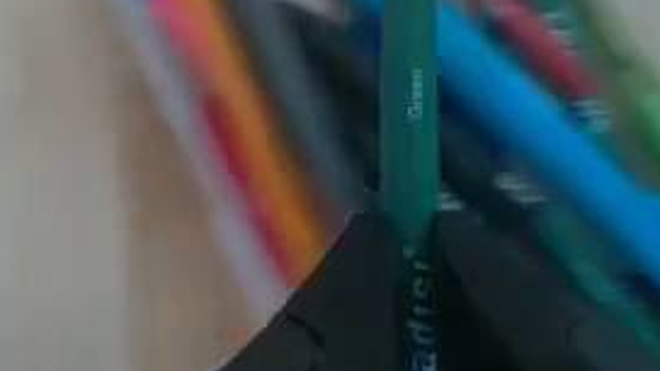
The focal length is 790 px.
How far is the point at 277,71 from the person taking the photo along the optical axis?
6.81 inches

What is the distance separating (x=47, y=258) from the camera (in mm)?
178

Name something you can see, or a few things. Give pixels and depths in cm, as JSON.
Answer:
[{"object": "green pencil", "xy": [406, 105], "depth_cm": 10.6}]

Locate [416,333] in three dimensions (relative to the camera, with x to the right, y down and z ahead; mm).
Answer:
(10, 17, 96)

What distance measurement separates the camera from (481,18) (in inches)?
7.36

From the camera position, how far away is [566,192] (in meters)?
0.178

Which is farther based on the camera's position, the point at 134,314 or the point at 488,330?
the point at 134,314

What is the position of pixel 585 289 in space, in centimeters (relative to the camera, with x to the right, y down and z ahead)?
(5.6, 2.2, 17.5)

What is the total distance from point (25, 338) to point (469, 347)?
0.411 ft

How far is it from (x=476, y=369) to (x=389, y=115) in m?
0.041

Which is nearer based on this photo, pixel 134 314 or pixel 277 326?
pixel 277 326

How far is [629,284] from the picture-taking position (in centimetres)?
18.1

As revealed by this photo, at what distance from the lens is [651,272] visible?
180 millimetres

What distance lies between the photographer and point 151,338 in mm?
177

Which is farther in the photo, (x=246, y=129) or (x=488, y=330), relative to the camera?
(x=246, y=129)

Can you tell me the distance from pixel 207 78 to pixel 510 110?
0.068m

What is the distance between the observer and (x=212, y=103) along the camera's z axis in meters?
0.177

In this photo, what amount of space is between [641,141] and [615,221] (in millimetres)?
27
